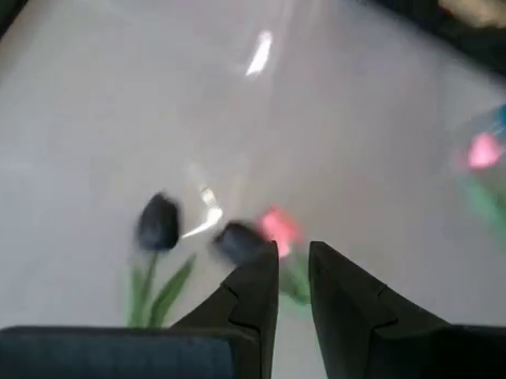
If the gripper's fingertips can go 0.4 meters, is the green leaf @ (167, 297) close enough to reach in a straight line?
yes
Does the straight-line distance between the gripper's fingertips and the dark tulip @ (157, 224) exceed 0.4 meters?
no
